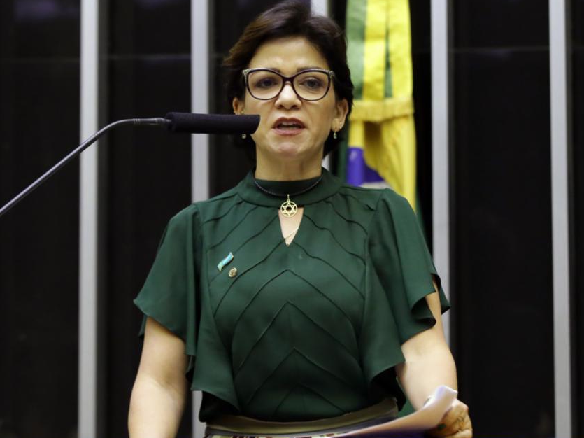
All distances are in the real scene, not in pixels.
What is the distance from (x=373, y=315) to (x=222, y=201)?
21.7 inches

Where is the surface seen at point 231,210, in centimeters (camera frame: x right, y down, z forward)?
(-13, -2, 458)

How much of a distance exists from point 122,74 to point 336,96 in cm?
571

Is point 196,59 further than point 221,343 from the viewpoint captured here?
Yes

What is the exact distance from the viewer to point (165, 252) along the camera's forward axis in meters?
4.53

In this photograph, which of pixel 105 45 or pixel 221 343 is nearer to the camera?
pixel 221 343

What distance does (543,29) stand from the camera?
32.1 feet

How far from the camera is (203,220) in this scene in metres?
4.56

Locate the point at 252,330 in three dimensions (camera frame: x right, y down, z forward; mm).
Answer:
(-78, 219, 4238)

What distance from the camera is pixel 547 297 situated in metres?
9.67

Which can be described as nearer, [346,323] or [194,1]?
[346,323]

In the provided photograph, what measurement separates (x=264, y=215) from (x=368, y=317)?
389 millimetres

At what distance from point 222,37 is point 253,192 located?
5656 millimetres

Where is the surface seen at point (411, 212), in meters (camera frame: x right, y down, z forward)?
(0.25, -0.01, 4.53)

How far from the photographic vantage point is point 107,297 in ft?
33.3

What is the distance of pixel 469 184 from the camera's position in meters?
9.82

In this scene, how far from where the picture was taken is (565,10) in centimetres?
957

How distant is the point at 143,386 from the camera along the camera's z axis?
4.27m

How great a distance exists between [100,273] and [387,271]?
18.9 ft

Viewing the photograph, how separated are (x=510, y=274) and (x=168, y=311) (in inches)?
216

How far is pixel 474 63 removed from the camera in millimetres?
9890
